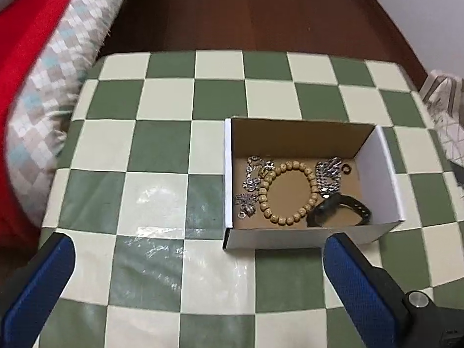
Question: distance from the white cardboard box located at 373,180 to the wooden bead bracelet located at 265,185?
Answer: 124 mm.

